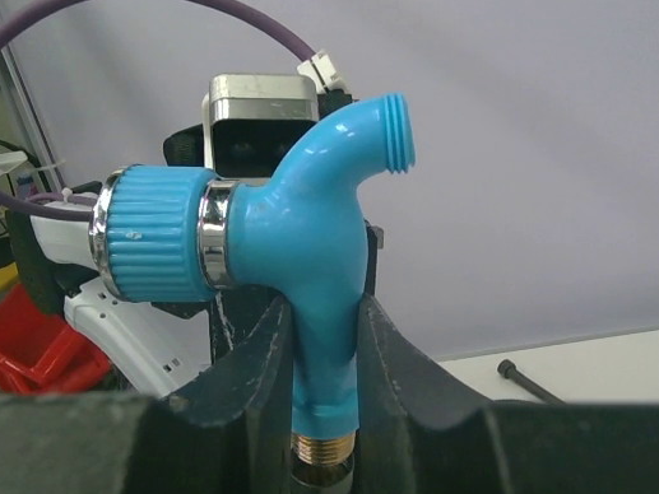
Operator: Determine whether the spot at pixel x=171, y=369 or the spot at pixel x=418, y=85 is closer to the camera.
Robot: the spot at pixel x=171, y=369
Operator: The spot at pixel x=230, y=268 to the spot at pixel x=171, y=369, how far?
Robot: roughly 395mm
Operator: Depth to the spot at pixel x=75, y=232, please.
Robot: roughly 432mm
